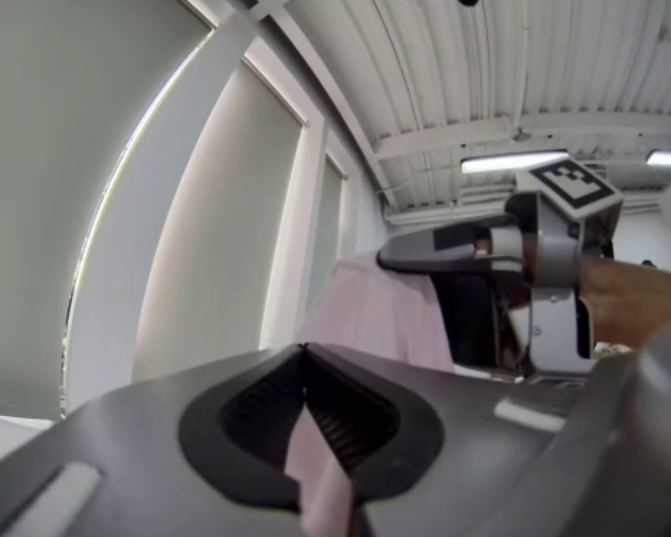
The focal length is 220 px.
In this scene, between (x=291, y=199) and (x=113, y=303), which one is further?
(x=291, y=199)

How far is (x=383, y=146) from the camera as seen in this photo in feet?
6.64

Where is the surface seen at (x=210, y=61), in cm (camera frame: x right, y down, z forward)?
(-53.5, -94.3, 61.6)

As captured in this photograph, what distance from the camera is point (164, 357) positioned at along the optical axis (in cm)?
70.7

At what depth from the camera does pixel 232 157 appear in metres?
0.97

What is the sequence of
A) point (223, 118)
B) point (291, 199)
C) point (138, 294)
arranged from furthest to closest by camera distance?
point (291, 199) > point (223, 118) > point (138, 294)

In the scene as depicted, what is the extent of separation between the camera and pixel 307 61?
1077mm

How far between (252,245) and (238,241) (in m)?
0.10

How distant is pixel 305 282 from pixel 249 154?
0.83 m

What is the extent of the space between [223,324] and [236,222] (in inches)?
20.98

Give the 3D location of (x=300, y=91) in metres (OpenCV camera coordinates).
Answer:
(-0.211, -1.253, 1.225)

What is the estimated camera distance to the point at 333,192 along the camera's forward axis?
2.05 m

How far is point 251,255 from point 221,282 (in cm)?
24.5

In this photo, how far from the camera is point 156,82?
522 millimetres

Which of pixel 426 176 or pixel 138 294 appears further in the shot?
pixel 426 176

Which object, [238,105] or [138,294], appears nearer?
[138,294]

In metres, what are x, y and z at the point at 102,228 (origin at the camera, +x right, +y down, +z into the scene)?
(-0.655, -0.097, 0.399)

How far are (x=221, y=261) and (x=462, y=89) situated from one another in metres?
2.23

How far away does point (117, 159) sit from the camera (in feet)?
1.56

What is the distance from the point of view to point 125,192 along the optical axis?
0.45 m

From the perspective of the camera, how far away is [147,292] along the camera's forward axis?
0.64m

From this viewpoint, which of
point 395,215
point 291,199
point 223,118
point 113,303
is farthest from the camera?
point 395,215

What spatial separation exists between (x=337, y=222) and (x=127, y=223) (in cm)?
183.0
